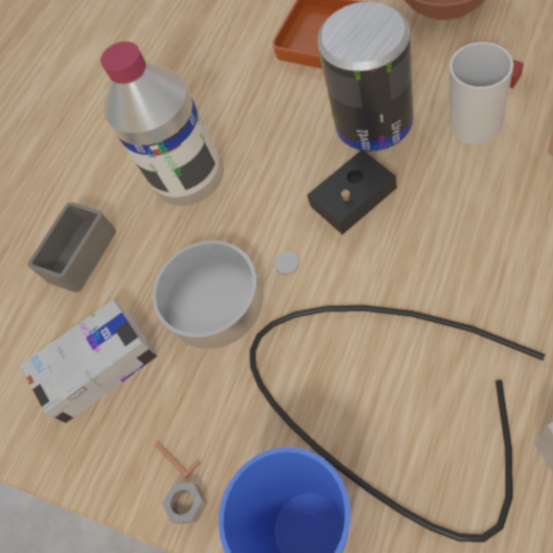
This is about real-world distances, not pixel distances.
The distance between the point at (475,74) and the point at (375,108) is 10.3 centimetres.
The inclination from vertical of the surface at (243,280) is 90°.
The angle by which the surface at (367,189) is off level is 1°.
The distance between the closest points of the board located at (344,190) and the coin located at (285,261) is 4.1 centimetres.
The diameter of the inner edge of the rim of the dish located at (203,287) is 8.0 centimetres.
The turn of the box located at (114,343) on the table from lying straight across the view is 35°.
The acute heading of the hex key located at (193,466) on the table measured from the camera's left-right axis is 44°.
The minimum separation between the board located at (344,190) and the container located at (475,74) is 7.5 centimetres.
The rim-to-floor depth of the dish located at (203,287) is 2.4 centimetres.
